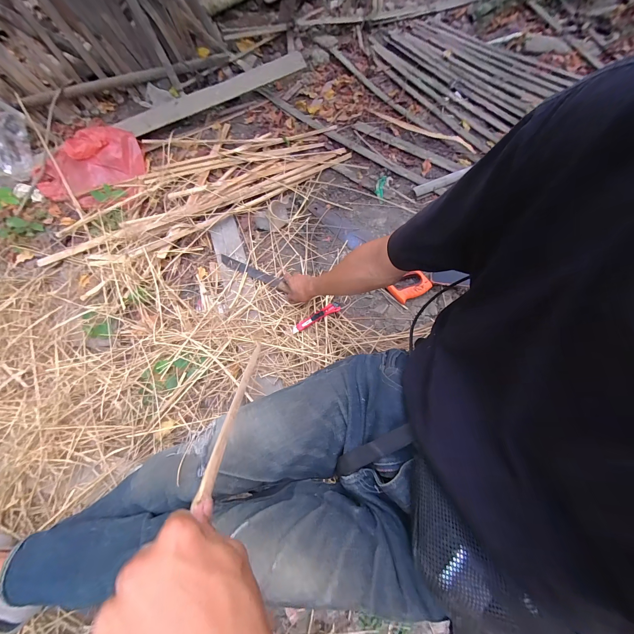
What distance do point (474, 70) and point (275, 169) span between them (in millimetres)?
995

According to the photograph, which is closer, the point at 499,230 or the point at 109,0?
the point at 499,230

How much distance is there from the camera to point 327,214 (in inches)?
37.21

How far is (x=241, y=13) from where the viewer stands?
1.18 metres

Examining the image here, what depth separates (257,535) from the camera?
401mm

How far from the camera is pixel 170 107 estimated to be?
1067mm

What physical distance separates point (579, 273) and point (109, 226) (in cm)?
120.9

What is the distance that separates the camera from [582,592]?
229 millimetres

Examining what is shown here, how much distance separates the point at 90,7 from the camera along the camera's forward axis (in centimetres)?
87.7

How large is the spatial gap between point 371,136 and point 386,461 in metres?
1.15

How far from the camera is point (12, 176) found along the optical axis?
983mm

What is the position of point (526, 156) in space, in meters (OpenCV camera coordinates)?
(0.185, -0.141, 0.236)

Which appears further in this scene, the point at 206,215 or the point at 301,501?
the point at 206,215

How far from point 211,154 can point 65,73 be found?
61.4cm

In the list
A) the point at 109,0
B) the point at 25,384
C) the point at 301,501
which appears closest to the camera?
the point at 301,501

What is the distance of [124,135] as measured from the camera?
971 millimetres

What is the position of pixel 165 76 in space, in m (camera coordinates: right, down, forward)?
(-0.619, -0.986, 1.096)

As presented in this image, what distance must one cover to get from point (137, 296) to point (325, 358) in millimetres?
599

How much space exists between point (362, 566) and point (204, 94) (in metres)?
1.50

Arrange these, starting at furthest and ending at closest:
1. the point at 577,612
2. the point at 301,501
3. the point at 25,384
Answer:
the point at 25,384 → the point at 301,501 → the point at 577,612

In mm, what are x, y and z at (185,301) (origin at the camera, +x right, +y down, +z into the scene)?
(-411, -49, 837)

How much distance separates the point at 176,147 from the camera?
1072 mm

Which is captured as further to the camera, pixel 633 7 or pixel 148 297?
pixel 633 7
